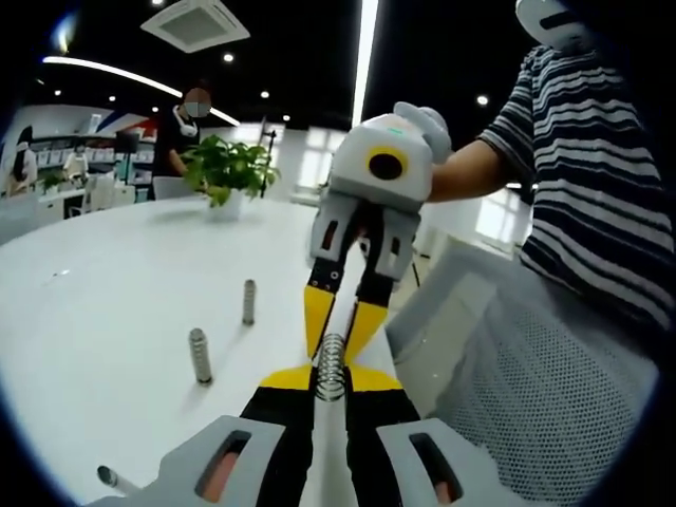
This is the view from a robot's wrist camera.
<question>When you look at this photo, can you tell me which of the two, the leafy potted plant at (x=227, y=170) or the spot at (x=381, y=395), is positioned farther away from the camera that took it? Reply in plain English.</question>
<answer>I'd go with the leafy potted plant at (x=227, y=170).</answer>
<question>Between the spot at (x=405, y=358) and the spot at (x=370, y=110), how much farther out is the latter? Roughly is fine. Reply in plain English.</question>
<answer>The spot at (x=370, y=110) sits 3184 millimetres further back.</answer>
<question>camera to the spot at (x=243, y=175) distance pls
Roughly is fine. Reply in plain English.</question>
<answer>About 708 millimetres from the camera.</answer>
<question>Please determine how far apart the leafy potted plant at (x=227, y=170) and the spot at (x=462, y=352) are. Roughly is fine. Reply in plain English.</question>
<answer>Approximately 826 millimetres.</answer>
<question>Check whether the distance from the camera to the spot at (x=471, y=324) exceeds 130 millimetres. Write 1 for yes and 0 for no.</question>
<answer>1</answer>
